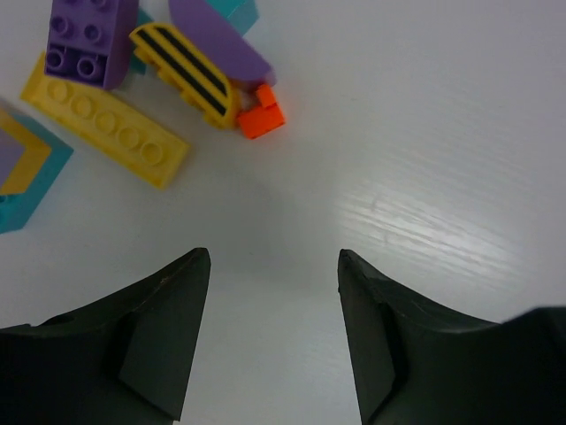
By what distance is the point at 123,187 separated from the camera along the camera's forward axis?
212 millimetres

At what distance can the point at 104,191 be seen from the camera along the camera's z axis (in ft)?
0.701

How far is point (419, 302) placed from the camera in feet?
0.286

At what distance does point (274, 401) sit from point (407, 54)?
230mm

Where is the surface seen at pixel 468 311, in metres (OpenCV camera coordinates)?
(0.113, 0.058, 0.212)

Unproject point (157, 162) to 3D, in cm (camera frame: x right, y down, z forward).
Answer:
(-7.3, -3.1, 19.8)

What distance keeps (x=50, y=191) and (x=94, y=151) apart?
0.039 metres

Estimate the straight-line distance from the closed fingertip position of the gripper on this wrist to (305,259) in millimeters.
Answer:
67

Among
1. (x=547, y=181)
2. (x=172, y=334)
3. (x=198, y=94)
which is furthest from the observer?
(x=547, y=181)

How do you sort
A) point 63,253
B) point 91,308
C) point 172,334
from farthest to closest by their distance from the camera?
1. point 63,253
2. point 172,334
3. point 91,308

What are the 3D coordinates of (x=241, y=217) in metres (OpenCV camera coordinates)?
(-0.027, 0.000, 0.212)

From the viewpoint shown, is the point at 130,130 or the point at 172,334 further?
the point at 130,130

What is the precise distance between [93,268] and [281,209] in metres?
0.128

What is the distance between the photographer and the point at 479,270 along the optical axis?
0.208m

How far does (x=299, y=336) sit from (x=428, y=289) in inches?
3.37

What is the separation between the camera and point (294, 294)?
217 mm

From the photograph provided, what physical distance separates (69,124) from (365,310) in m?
0.196

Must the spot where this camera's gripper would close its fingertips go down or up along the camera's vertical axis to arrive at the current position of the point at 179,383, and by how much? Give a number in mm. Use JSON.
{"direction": "down", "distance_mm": 38}

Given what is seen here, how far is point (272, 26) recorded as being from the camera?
19.4 cm

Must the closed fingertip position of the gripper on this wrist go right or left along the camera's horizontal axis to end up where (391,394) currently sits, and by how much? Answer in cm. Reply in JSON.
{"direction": "right", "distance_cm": 3.0}

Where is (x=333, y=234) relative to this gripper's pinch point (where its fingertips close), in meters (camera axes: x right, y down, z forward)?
(0.035, -0.006, 0.060)

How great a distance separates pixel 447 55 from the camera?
0.191 metres

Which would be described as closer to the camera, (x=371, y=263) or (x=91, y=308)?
(x=91, y=308)

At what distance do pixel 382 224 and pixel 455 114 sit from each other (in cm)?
7.5

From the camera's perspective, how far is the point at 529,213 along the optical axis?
201mm

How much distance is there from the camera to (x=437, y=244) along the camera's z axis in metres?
0.207

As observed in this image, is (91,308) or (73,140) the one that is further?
(73,140)
